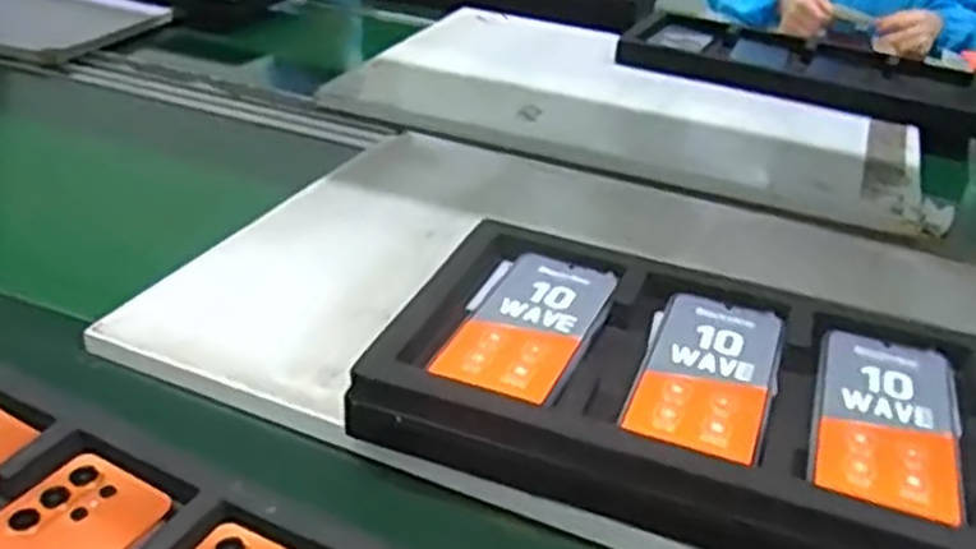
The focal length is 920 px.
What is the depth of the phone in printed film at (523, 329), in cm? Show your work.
Edges: (427, 371), (616, 279)
True size parallel to the image plane ≈ 13.8 cm
Apparent size = √((616 − 427)² + (371 − 279)²) = 210 px
Depth = focal length × true size ÷ apparent size = 920 × 13.8 ÷ 210 = 60.5 cm
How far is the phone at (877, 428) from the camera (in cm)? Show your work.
Edges: (829, 332), (962, 525)
True size parallel to the image plane ≈ 13.9 cm
Apparent size = √((962 − 829)² + (525 − 332)²) = 234 px
Depth = focal length × true size ÷ apparent size = 920 × 13.9 ÷ 234 = 54.6 cm
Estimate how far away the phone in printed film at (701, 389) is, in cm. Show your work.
Edges: (723, 303), (681, 447)
True size parallel to the image plane ≈ 9.4 cm
Apparent size = √((723 − 681)² + (447 − 303)²) = 150 px
Depth = focal length × true size ÷ apparent size = 920 × 9.4 ÷ 150 = 57.7 cm
